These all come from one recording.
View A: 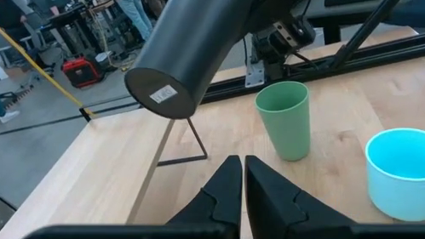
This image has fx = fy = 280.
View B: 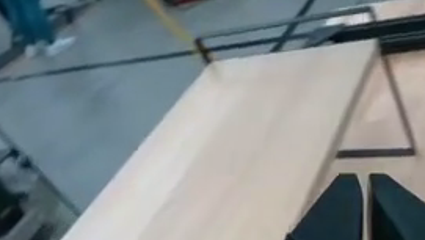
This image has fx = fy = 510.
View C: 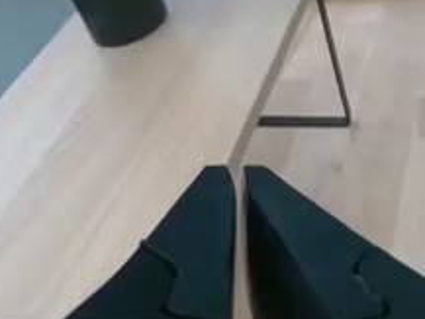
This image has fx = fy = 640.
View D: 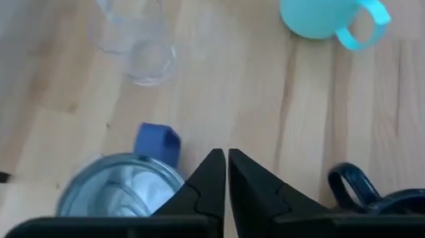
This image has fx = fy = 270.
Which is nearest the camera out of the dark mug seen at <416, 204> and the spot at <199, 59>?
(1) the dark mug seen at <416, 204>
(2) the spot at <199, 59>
(1) the dark mug seen at <416, 204>
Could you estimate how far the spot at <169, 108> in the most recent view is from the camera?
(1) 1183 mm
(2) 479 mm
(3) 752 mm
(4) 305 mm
(4) 305 mm
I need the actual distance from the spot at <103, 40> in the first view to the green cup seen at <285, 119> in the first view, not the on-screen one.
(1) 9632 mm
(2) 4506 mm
(2) 4506 mm
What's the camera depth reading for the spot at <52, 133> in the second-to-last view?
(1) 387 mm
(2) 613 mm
(1) 387 mm
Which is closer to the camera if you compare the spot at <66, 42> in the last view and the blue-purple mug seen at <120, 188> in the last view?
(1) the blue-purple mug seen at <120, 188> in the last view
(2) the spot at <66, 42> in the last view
(1) the blue-purple mug seen at <120, 188> in the last view
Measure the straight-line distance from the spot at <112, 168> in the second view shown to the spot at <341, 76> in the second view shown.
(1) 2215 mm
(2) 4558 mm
(1) 2215 mm
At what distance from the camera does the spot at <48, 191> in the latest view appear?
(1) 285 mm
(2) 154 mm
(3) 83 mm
(1) 285 mm
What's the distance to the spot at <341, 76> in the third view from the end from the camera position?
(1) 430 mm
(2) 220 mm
(1) 430 mm
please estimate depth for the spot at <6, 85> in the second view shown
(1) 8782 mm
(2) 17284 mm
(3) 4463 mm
(3) 4463 mm
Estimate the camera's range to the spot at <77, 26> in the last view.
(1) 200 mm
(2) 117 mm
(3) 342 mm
(3) 342 mm
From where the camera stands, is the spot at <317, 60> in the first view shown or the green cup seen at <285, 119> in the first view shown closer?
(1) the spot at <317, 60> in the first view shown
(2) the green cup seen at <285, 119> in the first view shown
(2) the green cup seen at <285, 119> in the first view shown
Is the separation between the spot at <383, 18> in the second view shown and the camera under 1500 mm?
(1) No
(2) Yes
(2) Yes
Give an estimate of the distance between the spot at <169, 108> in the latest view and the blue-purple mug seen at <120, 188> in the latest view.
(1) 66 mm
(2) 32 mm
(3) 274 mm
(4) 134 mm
(4) 134 mm
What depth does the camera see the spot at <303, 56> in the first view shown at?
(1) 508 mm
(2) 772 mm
(2) 772 mm
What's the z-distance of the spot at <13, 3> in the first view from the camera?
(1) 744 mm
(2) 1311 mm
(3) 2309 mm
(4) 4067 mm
(4) 4067 mm
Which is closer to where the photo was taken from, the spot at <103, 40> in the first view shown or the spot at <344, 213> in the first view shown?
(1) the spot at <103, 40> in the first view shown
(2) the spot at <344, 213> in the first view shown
(2) the spot at <344, 213> in the first view shown
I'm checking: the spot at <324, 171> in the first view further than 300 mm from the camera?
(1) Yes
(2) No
(1) Yes
